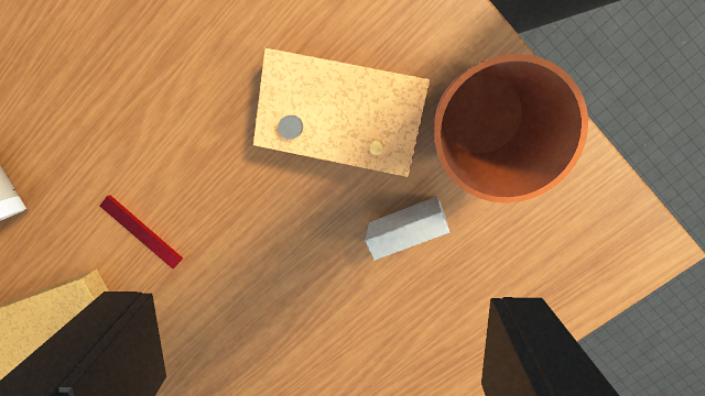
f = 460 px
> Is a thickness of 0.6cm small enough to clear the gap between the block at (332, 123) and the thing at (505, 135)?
yes
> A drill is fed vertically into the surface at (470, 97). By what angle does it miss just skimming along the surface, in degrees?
about 90°
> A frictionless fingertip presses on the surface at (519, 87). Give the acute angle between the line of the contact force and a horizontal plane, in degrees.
about 8°
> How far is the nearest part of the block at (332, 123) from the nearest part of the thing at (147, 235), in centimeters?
about 16.5cm
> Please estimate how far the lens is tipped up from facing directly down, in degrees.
about 17°
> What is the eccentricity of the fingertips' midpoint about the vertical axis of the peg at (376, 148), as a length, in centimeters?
about 0.8cm
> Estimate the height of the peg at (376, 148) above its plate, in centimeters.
about 0.9cm
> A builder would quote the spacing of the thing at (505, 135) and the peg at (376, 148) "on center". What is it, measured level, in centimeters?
about 9.5cm
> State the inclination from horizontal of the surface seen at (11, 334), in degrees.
about 0°
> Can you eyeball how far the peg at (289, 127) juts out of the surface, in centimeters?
about 0.9cm
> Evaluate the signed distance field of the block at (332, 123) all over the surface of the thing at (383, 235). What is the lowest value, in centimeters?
about 3.8cm
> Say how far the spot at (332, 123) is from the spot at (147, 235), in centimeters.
about 24.5cm
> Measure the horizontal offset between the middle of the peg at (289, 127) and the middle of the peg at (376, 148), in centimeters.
about 7.5cm
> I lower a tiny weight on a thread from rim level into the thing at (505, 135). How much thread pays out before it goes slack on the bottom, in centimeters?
about 11.6cm
